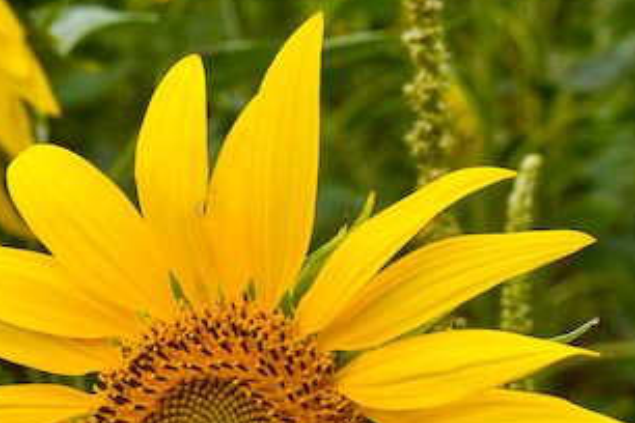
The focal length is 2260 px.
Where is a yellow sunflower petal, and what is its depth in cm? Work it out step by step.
Position in the image: (270, 175)
Endpoints: (237, 297), (312, 17)
Span in pixels = √((312 − 237)² + (297 − 17)²) = 290 px
Actual span ≈ 7.7 cm
Depth = focal length × actual span / span in pixels = 2260 × 7.7 / 290 = 60.0 cm
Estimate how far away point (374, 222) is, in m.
0.58
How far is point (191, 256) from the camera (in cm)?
61.4
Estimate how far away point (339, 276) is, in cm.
58.6
